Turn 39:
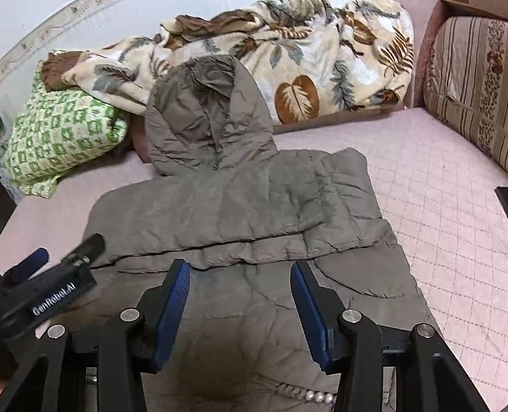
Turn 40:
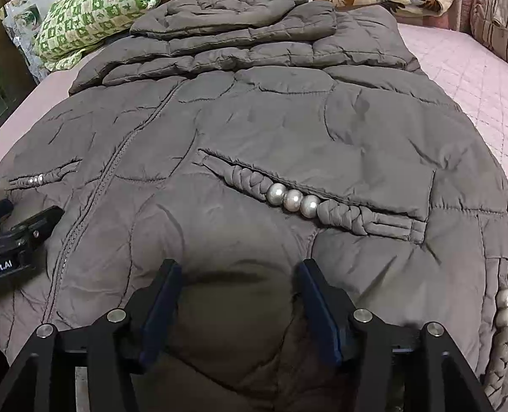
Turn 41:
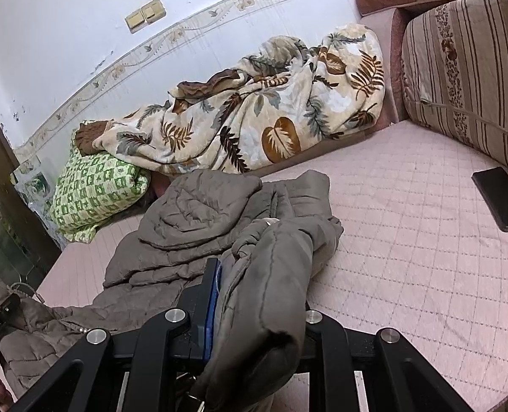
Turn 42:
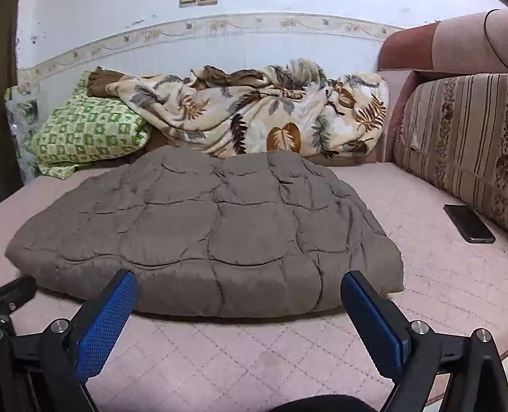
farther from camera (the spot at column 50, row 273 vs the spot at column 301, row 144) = The spot at column 301, row 144
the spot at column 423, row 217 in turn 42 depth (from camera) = 45.7 cm
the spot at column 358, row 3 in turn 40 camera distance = 42.0 cm
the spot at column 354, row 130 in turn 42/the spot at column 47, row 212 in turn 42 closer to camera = The spot at column 47, row 212 in turn 42
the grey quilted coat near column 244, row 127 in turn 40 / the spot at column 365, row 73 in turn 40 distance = 13.3 cm
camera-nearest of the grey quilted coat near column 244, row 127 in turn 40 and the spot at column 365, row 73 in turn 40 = The grey quilted coat near column 244, row 127 in turn 40
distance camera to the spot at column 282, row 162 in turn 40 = 14.0 cm
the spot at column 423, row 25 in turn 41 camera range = 43.4 cm
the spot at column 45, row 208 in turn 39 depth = 58.7 cm
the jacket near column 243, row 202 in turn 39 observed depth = 37.0 cm
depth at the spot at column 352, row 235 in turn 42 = 27.9 cm
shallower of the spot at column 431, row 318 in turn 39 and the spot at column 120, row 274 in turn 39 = The spot at column 431, row 318 in turn 39
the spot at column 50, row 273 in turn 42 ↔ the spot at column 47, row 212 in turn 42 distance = 15.4 cm
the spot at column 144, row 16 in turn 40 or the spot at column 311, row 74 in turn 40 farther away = The spot at column 144, row 16 in turn 40
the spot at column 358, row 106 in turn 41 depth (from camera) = 63.7 cm
